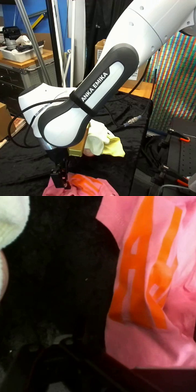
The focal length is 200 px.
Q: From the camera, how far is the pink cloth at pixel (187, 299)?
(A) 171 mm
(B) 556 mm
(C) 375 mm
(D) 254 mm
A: (A) 171 mm
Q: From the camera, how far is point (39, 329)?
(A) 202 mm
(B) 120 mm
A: (A) 202 mm
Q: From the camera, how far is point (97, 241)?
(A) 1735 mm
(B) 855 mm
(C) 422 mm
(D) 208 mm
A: (D) 208 mm
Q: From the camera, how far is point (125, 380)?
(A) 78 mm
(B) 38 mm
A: (A) 78 mm
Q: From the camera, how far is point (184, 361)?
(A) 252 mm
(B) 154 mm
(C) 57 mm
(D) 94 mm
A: (B) 154 mm
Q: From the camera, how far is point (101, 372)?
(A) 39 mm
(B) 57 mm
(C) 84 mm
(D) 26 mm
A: (C) 84 mm
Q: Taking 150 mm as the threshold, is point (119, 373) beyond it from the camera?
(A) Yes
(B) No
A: (B) No
